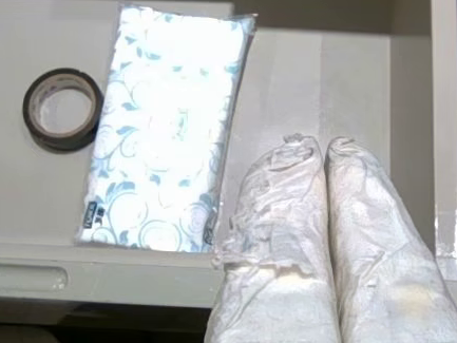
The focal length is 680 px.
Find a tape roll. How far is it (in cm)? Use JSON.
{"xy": [60, 80], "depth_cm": 55.2}
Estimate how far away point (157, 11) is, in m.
0.576
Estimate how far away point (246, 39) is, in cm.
54.4
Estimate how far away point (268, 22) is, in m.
0.573
